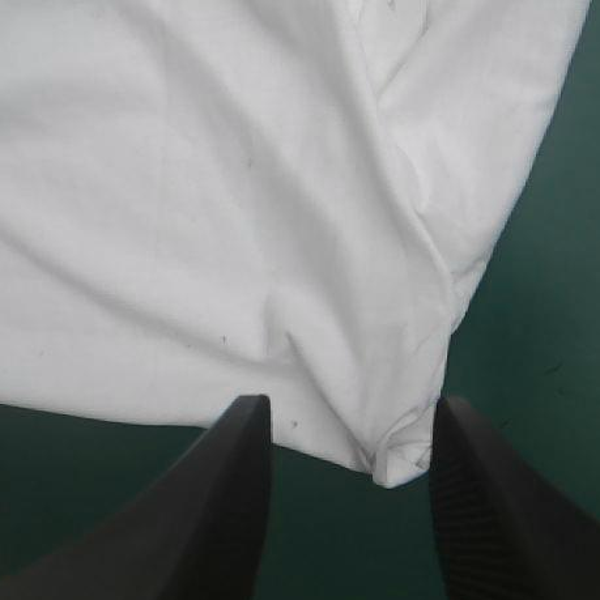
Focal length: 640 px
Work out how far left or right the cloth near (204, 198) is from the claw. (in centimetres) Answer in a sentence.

Centering the tool tip on the cloth near (204, 198) calls for a sideways translation of 6.4 centimetres left.

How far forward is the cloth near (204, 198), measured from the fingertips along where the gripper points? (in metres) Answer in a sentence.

The approach depth from the fingertips to the cloth near (204, 198) is about 0.180 metres.

